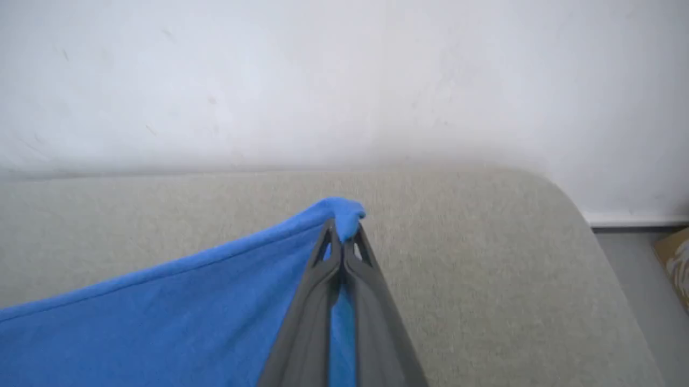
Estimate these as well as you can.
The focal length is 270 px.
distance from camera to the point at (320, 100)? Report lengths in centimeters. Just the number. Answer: 34.1
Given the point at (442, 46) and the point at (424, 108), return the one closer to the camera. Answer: point at (442, 46)
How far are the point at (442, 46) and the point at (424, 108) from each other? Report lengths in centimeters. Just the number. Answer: 7.9
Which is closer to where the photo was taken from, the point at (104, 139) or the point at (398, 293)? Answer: point at (398, 293)
